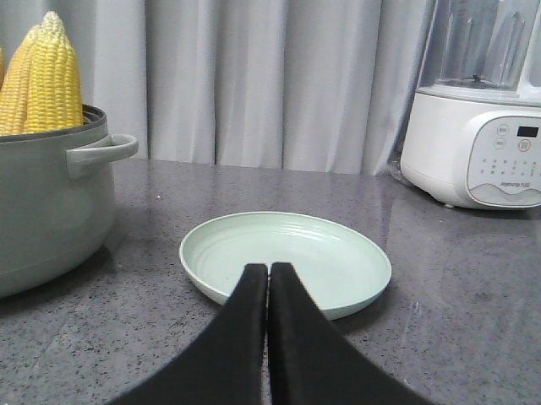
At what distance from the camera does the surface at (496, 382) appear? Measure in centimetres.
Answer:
29.7
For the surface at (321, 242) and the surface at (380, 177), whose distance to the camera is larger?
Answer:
surface at (380, 177)
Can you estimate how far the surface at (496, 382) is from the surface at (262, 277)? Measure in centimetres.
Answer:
27.5
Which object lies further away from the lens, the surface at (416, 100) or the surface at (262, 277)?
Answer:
surface at (416, 100)
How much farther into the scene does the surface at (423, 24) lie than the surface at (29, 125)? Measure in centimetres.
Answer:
32.5
